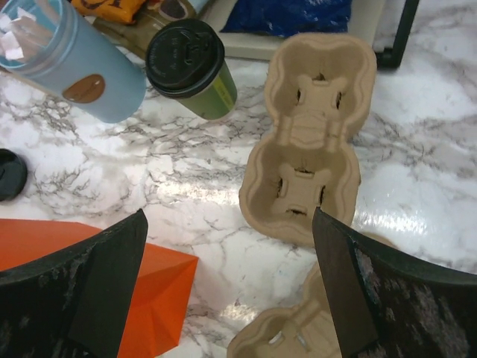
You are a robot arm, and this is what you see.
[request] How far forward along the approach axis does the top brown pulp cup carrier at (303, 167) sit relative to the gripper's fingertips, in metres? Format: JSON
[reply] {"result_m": 0.128}
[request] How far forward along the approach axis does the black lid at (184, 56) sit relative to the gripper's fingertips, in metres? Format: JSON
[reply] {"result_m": 0.214}
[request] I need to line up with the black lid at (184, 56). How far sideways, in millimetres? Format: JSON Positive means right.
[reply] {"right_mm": -51}
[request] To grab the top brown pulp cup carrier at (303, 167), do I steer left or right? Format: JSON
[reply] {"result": "right"}
